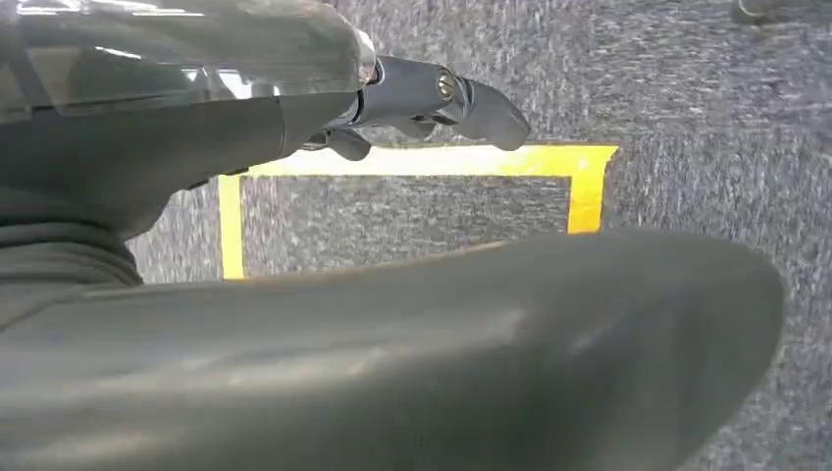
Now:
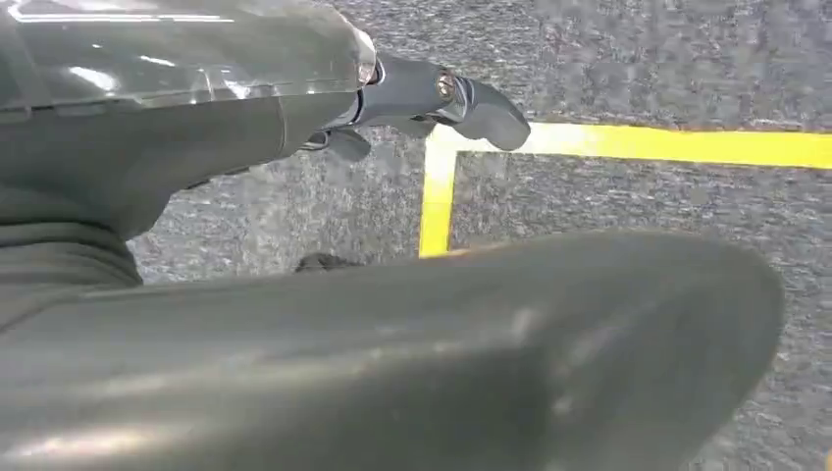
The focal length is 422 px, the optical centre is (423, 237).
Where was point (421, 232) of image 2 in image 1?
hidden
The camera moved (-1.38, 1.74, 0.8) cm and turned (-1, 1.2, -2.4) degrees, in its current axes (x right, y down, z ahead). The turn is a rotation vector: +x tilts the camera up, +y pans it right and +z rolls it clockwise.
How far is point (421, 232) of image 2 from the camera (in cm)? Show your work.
Match in image 1: hidden, so can't triangulate
Estimated depth ≈ 53.3 cm
